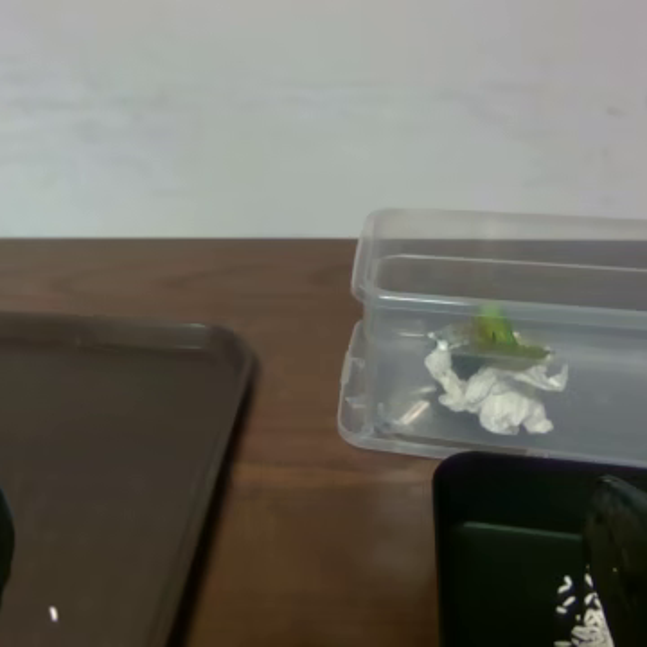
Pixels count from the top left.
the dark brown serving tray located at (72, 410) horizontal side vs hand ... Left
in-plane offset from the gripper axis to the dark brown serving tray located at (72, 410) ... 138 millimetres left; 136 millimetres down
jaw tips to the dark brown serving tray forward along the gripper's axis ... 244 millimetres
